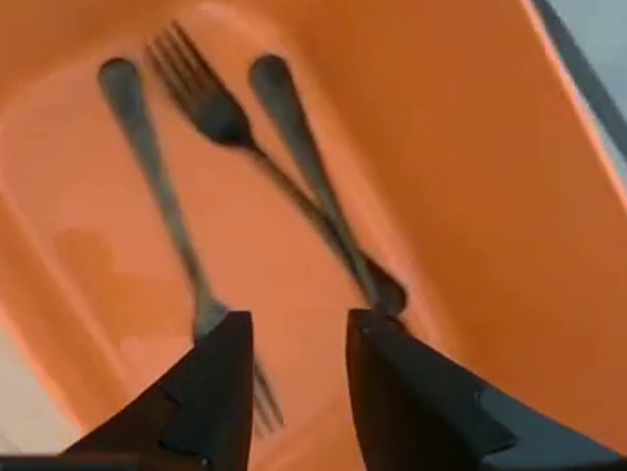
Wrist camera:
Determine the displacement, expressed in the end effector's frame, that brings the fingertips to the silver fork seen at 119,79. 0.068 m left, 0.027 m up, 0.170 m forward.
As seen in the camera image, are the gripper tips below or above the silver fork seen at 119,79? Below.
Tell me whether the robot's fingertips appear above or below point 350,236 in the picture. Below.
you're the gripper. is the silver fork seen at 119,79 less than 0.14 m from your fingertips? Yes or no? No.
